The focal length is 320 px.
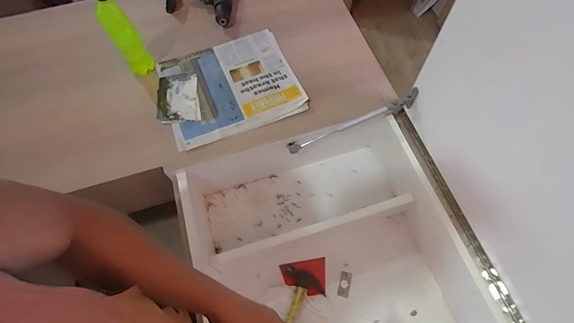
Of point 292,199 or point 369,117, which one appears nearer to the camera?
point 369,117

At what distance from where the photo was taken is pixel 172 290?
40.3cm

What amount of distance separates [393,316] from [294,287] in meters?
0.231

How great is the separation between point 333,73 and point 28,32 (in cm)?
84.3

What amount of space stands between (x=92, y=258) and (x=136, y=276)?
0.054m

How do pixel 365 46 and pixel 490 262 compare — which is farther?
pixel 365 46

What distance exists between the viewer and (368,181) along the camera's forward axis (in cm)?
84.3

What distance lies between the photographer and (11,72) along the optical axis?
845 millimetres

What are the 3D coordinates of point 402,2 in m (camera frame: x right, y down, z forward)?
(0.668, -0.918, 1.842)

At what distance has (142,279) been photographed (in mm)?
388

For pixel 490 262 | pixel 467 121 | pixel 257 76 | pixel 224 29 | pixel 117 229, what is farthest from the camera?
pixel 224 29

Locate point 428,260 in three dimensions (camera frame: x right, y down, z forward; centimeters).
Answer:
(33.8, 23.5, 76.2)

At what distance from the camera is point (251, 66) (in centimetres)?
80.6

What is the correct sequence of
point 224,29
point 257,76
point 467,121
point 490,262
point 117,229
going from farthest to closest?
point 224,29 → point 257,76 → point 467,121 → point 490,262 → point 117,229

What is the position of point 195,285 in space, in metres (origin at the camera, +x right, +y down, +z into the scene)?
(-0.120, 0.162, 0.419)

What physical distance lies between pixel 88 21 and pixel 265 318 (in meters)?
0.921

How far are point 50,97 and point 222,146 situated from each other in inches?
17.31

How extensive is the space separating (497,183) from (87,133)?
936mm

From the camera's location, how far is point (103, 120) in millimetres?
738

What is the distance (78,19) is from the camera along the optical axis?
0.900 metres

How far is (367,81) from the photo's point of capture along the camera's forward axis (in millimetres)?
751

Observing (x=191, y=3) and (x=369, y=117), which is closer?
(x=369, y=117)

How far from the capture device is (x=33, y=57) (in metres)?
0.858
